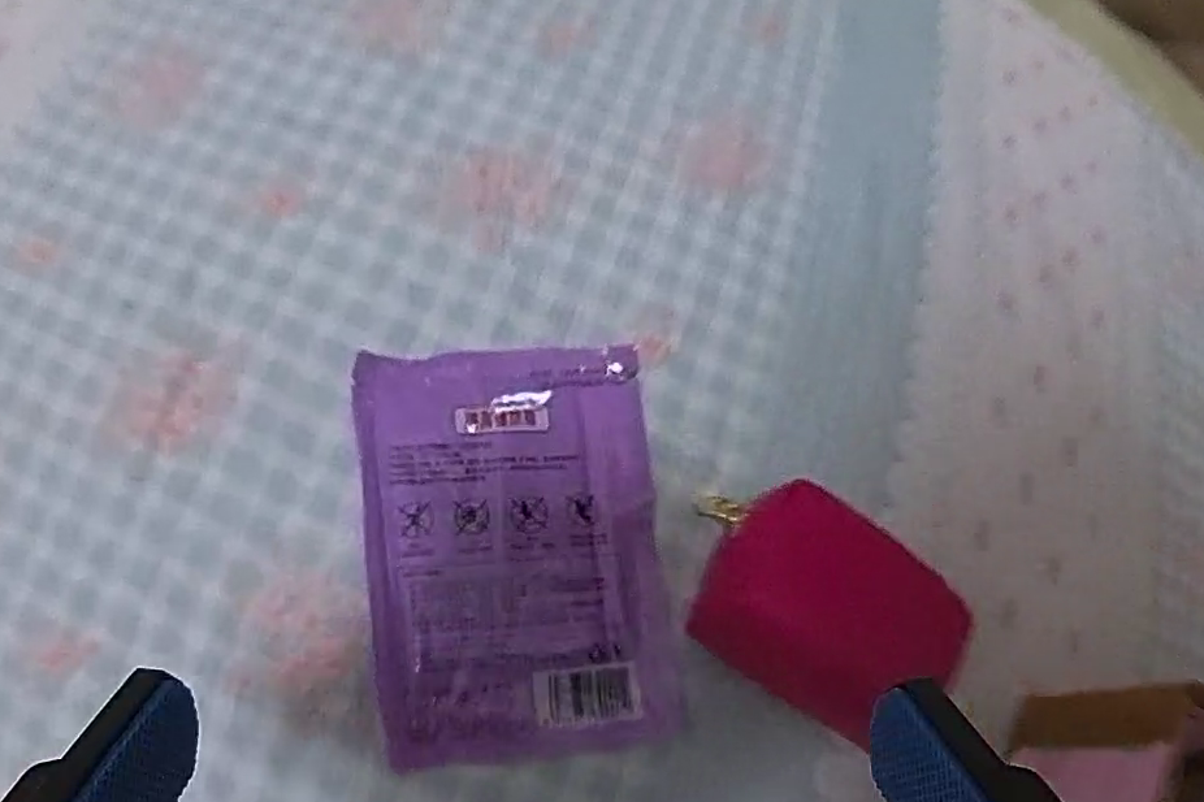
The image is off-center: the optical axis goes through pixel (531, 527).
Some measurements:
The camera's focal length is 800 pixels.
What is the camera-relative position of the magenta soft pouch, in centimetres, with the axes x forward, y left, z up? (24.4, -9.3, -4.8)
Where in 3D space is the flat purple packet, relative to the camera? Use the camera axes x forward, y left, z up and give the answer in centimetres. (27.0, 0.8, -3.1)
